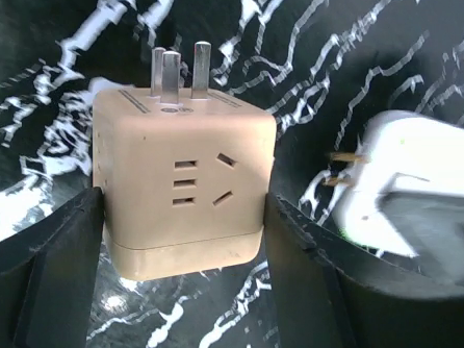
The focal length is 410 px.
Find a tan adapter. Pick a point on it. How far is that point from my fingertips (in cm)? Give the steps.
Where the fingertips would meet: pixel (184, 205), depth ≈ 14.9 cm
Tan adapter: pixel (184, 154), depth ≈ 12.5 cm
Forward = object depth − fingertip depth = 12.5 − 14.9 = -2.4 cm
Right of the fingertips ≈ 0.0 cm
Down from the fingertips ≈ -1.9 cm
Straight-line distance = √(forward² + right² + down²) = √((-2.4)² + 0.0² + (-1.9)²) = 3.1 cm
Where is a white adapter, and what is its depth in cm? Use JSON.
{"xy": [413, 153], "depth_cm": 18.5}
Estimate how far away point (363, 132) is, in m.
0.228
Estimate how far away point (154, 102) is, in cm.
13.8
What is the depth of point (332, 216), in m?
0.240
